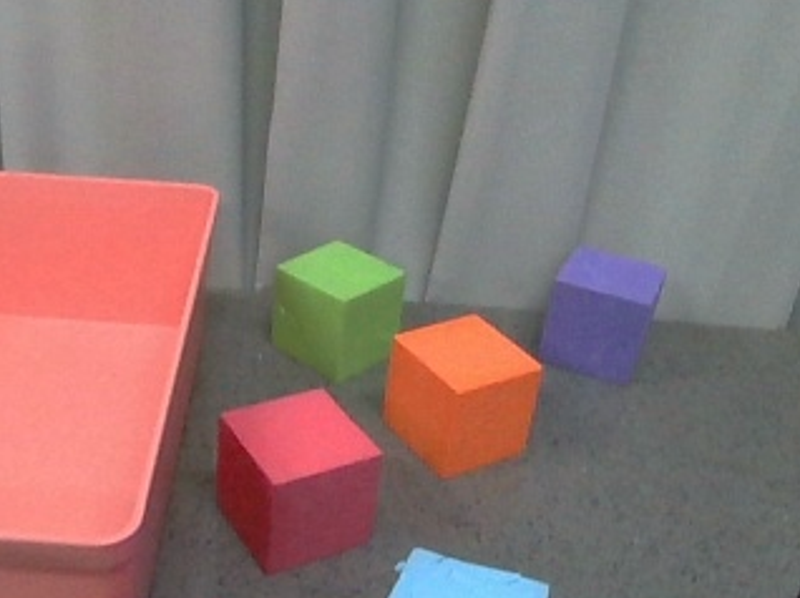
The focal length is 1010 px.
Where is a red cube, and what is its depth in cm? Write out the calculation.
Position in the image: (295, 466)
Edges: (279, 398), (319, 556)
Span in the image = √((319 − 279)² + (556 − 398)²) = 163 px
Real span ≈ 8.1 cm
Distance = focal length × real span / span in the image = 1010 × 8.1 / 163 = 50.2 cm
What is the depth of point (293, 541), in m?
0.484
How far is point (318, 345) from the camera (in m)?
0.636
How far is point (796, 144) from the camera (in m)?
0.653
